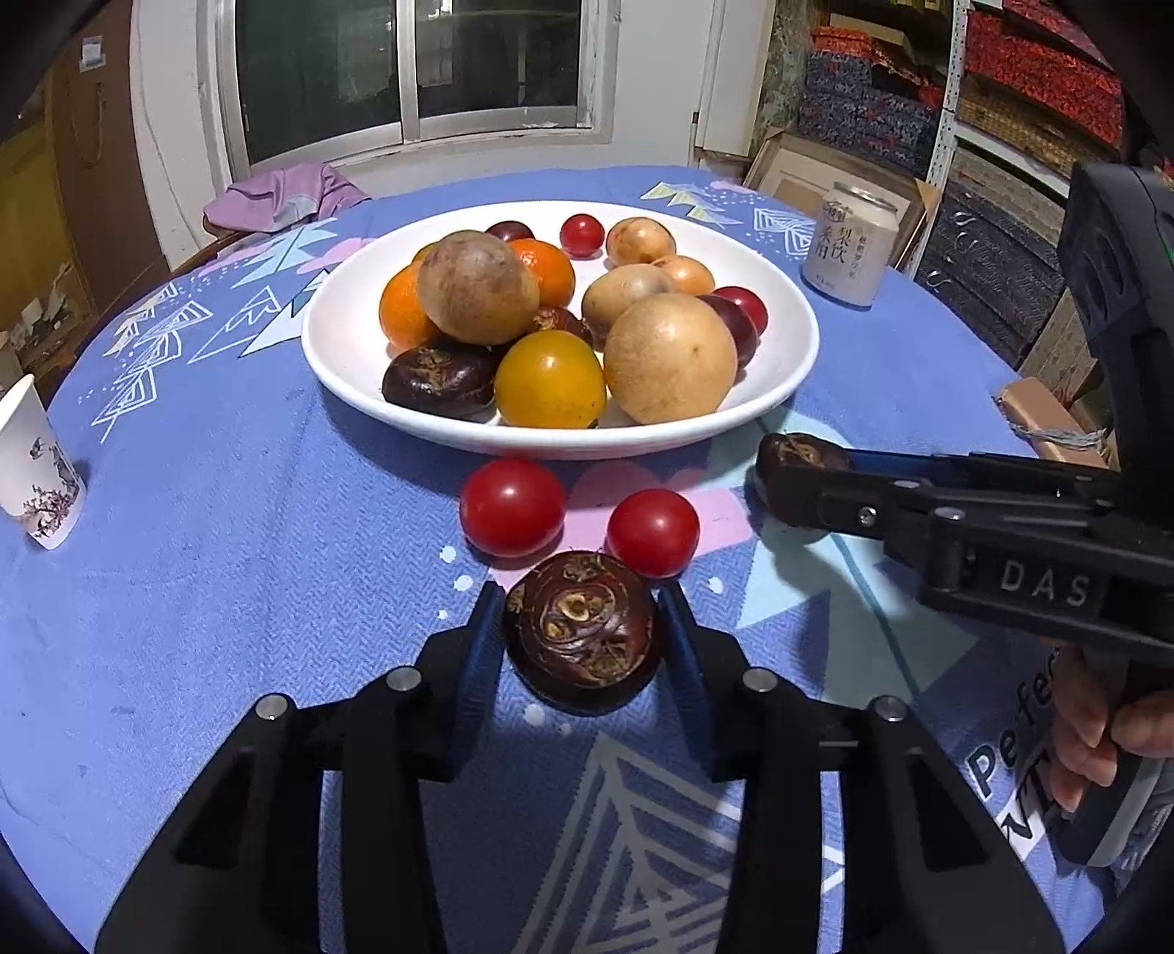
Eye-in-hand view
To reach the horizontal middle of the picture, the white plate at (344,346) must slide right.
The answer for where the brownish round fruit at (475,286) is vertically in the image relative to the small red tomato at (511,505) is up.
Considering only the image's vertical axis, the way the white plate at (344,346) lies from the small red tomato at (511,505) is up.
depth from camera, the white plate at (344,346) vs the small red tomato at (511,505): farther
